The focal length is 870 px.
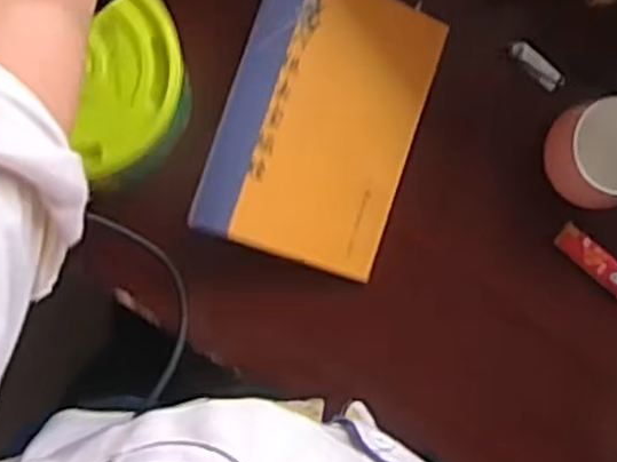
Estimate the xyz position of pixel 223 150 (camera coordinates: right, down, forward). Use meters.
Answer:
(-0.058, -0.057, 0.632)

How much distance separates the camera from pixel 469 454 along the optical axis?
0.71 meters

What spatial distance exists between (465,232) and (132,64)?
0.29 meters

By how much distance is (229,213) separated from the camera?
619mm

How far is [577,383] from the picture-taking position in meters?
0.69

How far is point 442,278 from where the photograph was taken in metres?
0.70

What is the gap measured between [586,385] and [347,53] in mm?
324

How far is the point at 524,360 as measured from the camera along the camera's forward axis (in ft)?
2.28

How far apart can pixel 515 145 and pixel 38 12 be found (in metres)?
0.46

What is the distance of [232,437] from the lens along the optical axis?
11.93 inches

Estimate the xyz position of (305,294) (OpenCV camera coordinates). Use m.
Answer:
(0.000, 0.052, 0.701)

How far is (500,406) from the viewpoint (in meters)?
0.70

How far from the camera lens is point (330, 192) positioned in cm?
64.7

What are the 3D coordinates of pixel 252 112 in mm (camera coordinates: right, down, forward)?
(-37, -83, 629)

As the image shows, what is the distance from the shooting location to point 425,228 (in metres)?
0.69
